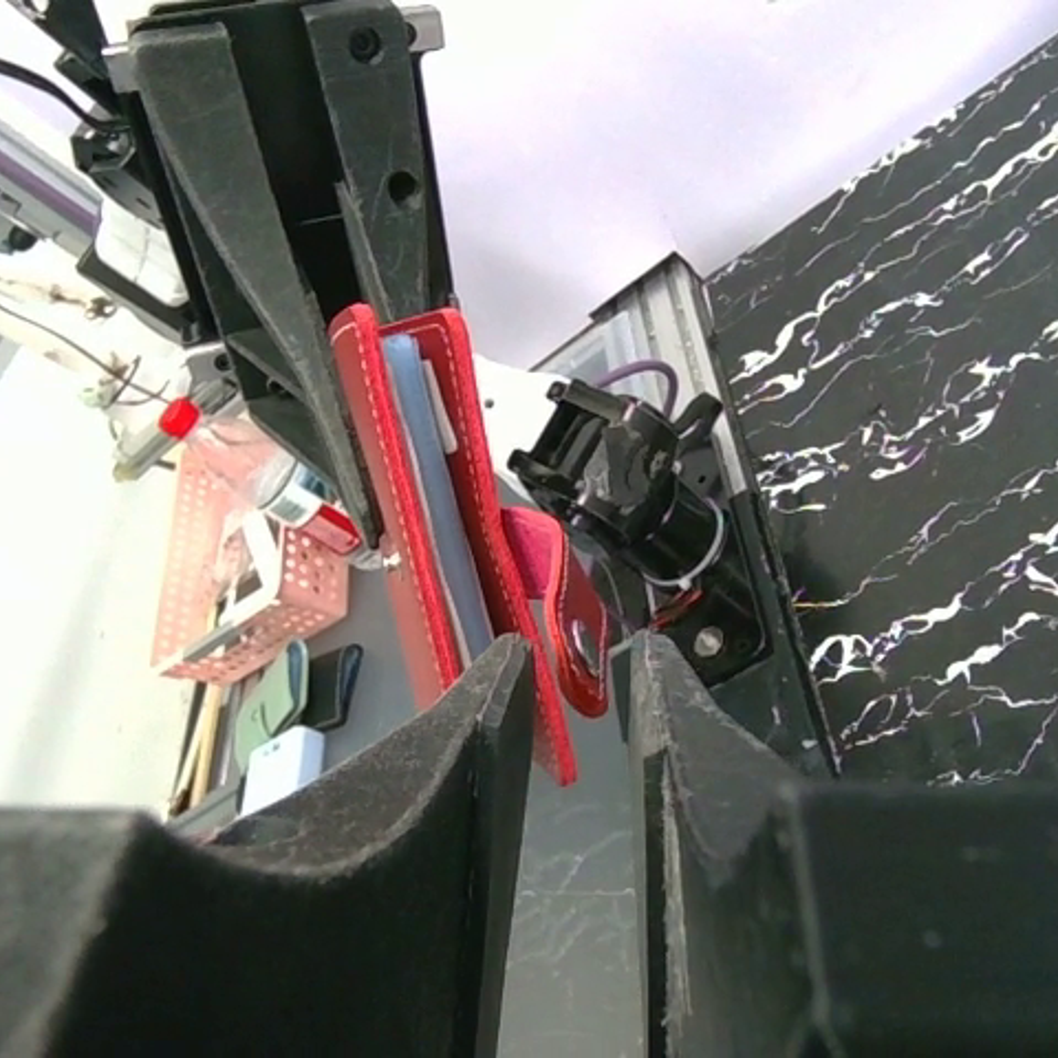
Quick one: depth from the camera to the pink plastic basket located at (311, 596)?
86.4 cm
